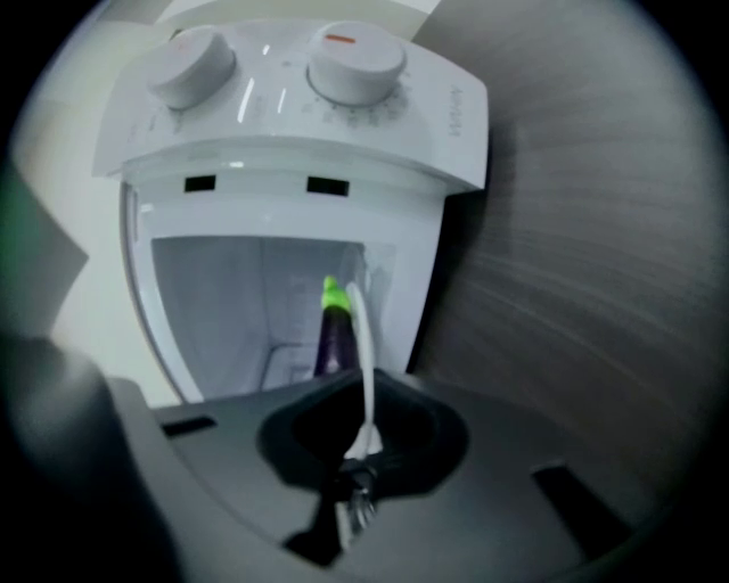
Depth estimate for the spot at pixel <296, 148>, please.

60 mm

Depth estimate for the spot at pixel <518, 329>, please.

73 mm

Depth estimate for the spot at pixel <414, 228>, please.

110 mm

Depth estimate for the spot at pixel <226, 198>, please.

74 mm

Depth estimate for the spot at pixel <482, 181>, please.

79 mm

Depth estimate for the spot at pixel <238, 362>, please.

235 mm

